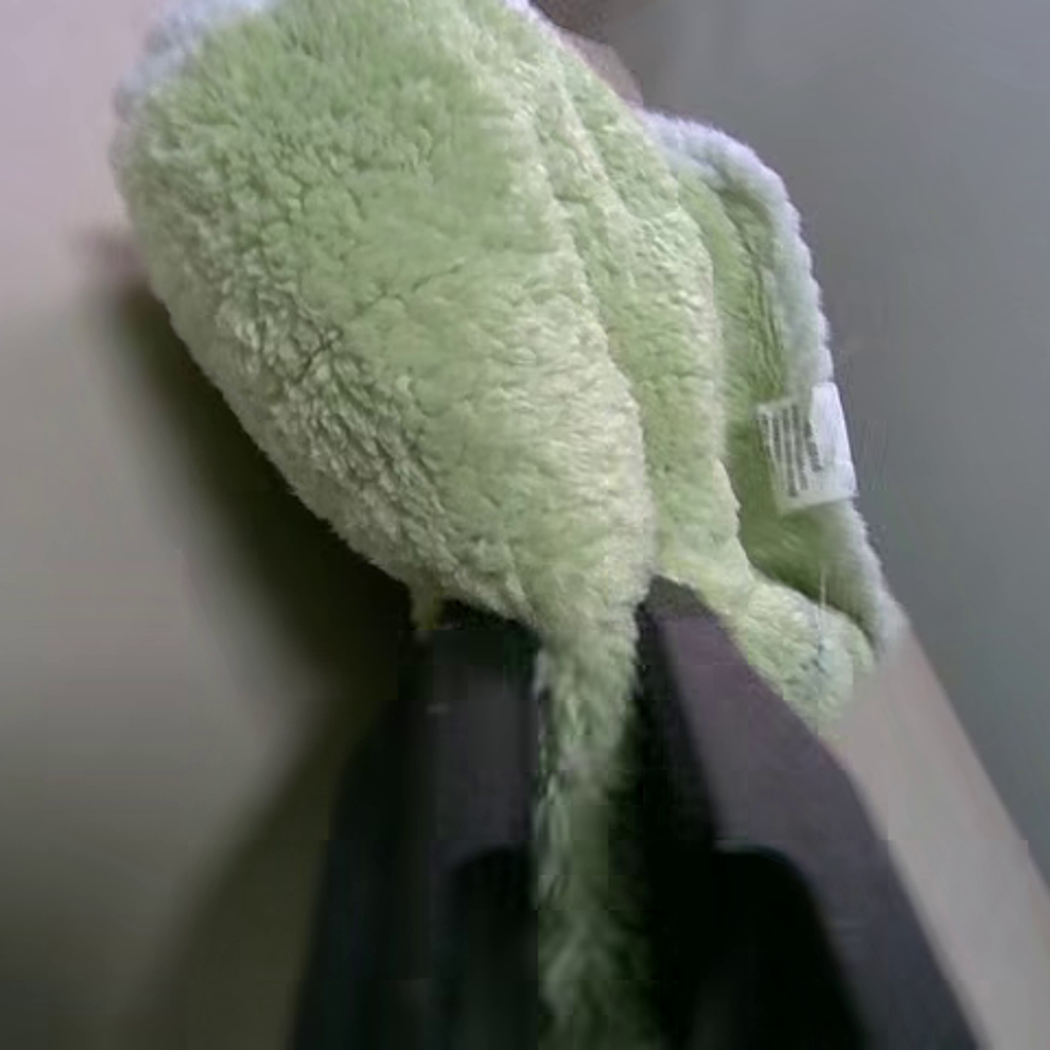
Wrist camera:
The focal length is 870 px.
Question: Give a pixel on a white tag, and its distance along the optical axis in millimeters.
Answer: (803,445), 134 mm

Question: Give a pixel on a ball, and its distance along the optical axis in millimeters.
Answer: Ball not found.

